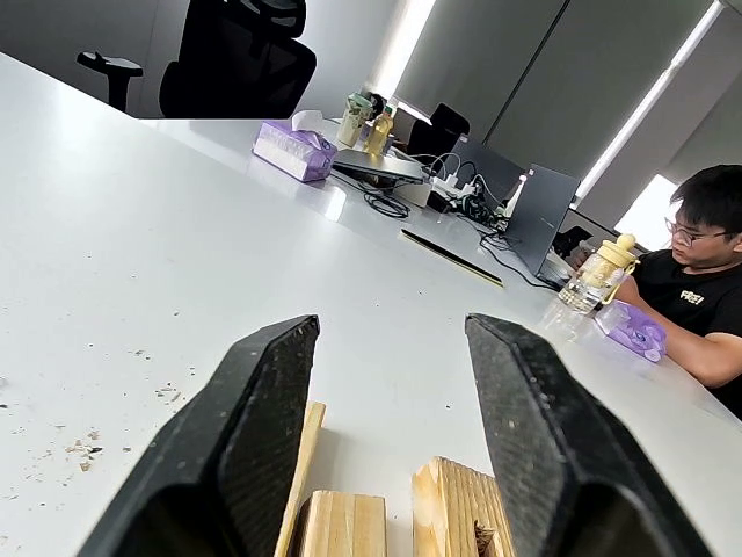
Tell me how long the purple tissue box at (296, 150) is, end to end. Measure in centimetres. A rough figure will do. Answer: approx. 13 centimetres
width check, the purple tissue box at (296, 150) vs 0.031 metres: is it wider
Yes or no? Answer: yes
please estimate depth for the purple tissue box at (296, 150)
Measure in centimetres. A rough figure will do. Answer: approx. 57 centimetres
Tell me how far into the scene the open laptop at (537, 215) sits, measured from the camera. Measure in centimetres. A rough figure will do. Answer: approx. 93 centimetres
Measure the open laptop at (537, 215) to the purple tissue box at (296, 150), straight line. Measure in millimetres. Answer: approx. 654 millimetres
